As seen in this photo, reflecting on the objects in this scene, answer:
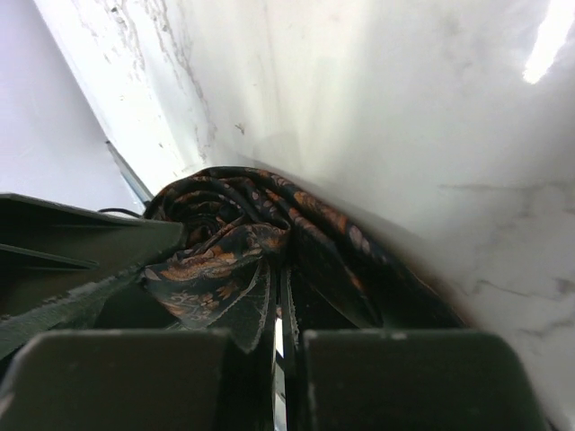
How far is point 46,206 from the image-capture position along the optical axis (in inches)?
5.84

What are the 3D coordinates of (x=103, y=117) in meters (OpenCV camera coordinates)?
(-0.261, -0.143, 0.502)

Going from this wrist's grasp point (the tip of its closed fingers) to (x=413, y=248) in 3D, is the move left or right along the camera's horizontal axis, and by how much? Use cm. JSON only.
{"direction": "right", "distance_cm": 3.4}

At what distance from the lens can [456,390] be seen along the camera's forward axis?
3.0 cm

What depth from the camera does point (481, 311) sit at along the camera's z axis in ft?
0.258

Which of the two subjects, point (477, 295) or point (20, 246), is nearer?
point (477, 295)

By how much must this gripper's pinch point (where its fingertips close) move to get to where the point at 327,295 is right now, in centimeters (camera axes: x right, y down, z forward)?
(1.6, 0.6, -3.2)

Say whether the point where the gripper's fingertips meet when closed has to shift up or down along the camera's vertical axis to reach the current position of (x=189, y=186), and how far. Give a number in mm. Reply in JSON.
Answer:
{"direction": "up", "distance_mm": 34}

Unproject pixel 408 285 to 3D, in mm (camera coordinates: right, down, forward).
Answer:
(32, 18, 90)

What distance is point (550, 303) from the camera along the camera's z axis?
0.207 ft

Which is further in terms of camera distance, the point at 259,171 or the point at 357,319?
the point at 259,171

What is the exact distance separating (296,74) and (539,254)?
6.7cm

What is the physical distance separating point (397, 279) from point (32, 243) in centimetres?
14.5

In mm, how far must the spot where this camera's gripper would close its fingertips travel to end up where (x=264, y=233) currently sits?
29

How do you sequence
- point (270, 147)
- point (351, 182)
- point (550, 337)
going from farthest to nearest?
point (270, 147), point (351, 182), point (550, 337)

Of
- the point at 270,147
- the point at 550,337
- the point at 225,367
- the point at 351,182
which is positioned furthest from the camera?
the point at 270,147

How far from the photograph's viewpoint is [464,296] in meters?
0.081

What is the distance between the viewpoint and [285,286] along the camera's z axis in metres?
0.106

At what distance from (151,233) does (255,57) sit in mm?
85

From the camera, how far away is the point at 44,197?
682mm

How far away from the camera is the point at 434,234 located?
0.259ft

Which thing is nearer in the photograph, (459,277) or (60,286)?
(459,277)

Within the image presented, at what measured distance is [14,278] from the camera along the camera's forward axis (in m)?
0.135

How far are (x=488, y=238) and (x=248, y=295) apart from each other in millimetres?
61

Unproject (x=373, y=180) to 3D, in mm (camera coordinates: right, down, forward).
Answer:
(22, -9, 87)

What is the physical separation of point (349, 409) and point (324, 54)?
72 mm

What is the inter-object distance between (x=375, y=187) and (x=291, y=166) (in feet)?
0.123
